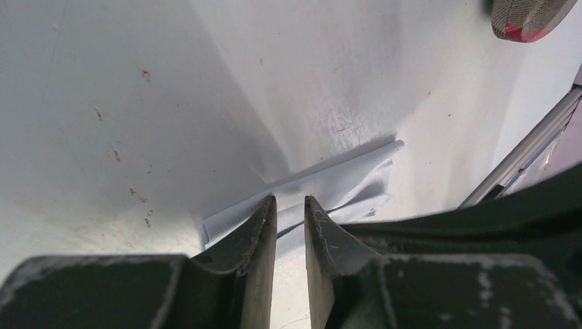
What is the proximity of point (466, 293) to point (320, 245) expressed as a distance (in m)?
0.055

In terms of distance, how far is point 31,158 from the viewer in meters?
0.083

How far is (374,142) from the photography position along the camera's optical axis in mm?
182

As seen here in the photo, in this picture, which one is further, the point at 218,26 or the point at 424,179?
the point at 424,179

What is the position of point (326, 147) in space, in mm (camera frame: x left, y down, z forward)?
(-18, -10, 157)

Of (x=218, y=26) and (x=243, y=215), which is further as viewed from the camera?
(x=243, y=215)

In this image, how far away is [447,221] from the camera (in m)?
0.126

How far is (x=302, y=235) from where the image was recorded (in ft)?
0.604

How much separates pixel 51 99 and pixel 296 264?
161mm

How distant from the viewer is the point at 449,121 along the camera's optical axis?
23.2cm

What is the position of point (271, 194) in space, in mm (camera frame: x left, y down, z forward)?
(11, 15, 150)

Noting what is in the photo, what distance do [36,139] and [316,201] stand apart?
0.097 m

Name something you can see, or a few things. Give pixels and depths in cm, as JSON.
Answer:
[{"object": "metal rail", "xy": [528, 154], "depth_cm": 45.0}, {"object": "plaid case", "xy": [532, 16], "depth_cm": 16.0}, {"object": "cloth", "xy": [344, 181], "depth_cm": 17.9}]

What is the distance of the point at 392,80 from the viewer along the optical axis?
0.163 meters

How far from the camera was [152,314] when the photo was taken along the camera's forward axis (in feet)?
0.098

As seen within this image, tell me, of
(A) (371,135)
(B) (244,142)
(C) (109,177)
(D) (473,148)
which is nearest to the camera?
(C) (109,177)

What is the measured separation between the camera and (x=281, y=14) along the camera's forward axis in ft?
0.348

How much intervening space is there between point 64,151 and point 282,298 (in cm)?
17.0
